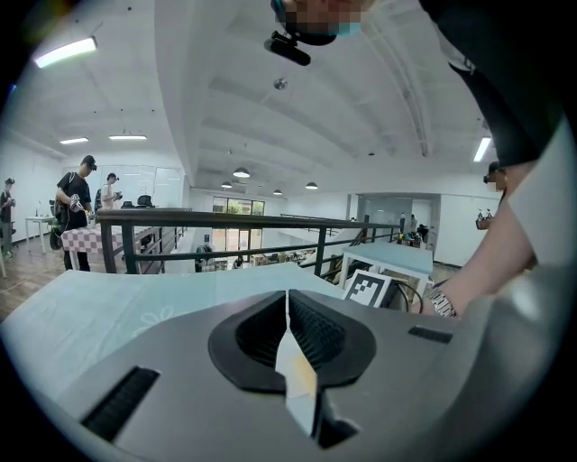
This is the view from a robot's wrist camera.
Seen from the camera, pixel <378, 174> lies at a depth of 416 centimetres.
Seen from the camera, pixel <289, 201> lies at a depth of 625 centimetres.
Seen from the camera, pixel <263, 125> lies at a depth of 311 centimetres.
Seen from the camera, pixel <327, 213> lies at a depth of 560 centimetres.
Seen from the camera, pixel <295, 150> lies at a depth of 431 centimetres.
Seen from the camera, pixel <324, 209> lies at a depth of 568 centimetres.
